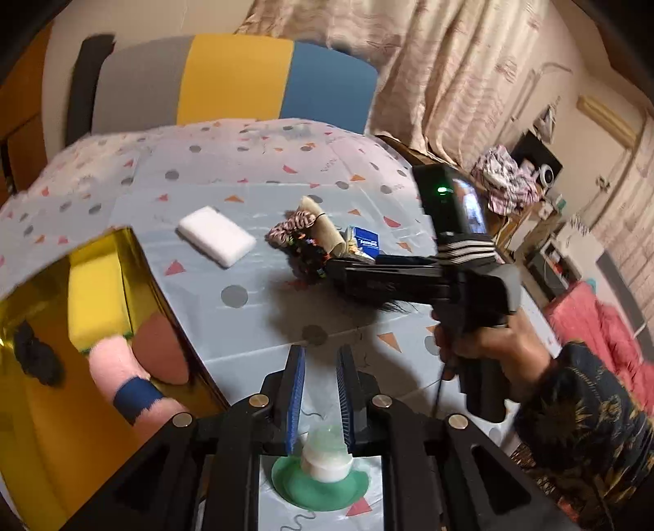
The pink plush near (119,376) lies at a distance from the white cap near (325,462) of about 16.7cm.
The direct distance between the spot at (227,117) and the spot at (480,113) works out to 134.9cm.
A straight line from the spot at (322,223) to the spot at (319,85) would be 76.4cm long.
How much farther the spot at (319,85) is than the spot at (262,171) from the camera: 22.8cm.
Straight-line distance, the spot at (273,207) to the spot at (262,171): 15.9cm.
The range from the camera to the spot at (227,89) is 63.2cm.
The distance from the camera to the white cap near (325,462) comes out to 14.3cm.
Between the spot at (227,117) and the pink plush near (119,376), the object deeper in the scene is the spot at (227,117).
